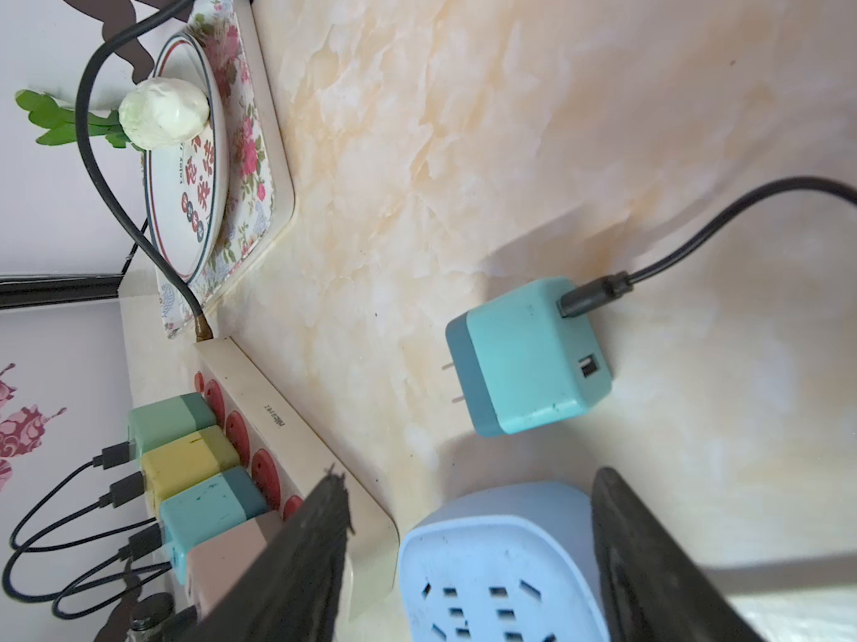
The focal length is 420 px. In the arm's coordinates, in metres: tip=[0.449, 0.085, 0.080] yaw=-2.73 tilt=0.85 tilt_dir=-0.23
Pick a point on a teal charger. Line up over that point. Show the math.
Teal charger: at (527, 354)
Where the gripper would land: (604, 415)
Gap right in the picture ~ -0.014 m
Gap up in the picture ~ 0.023 m
Picture right, in the arm's axes = (cos(yaw), sin(yaw)) = (cos(-2.73), sin(-2.73)) = (-0.916, -0.400)
Picture up, in the arm's axes = (-sin(yaw), cos(yaw)) = (0.400, -0.916)
Move = gap right * picture right + gap up * picture up = -0.014 * (-0.916, -0.400) + 0.023 * (0.400, -0.916) = (0.022, -0.015) m
Goal = tip + move = (0.449, 0.085) + (0.022, -0.015) = (0.471, 0.070) m
Length of the move = sqrt(0.022**2 + (-0.015)**2) = 0.027 m
Lined up to begin with (within 0.02 m)? 0.027 >= 0.02, so no
